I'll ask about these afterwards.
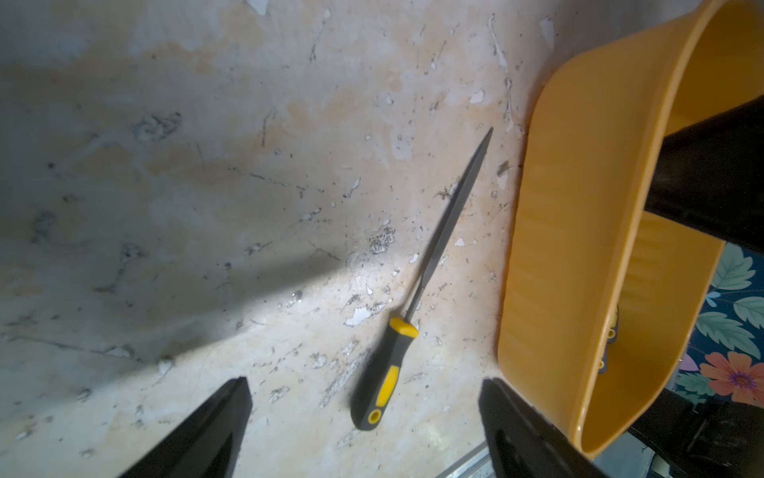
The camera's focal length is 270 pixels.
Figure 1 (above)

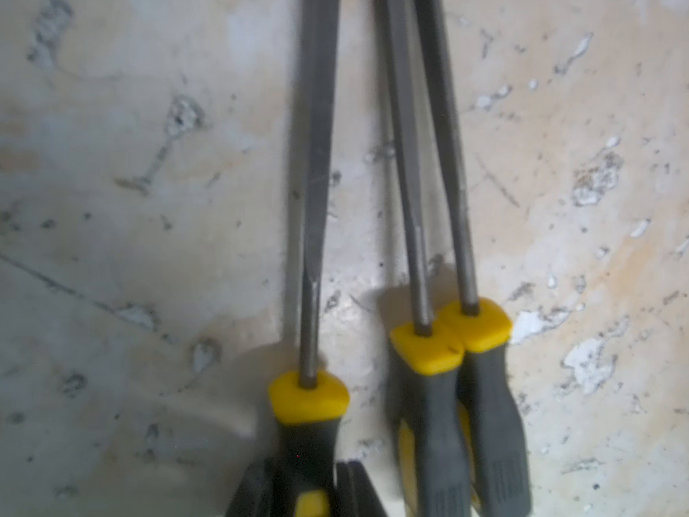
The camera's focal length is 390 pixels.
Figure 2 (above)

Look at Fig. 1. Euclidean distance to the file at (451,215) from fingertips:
96 mm.
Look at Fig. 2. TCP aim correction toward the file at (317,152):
1 mm to the right, then 72 mm up.
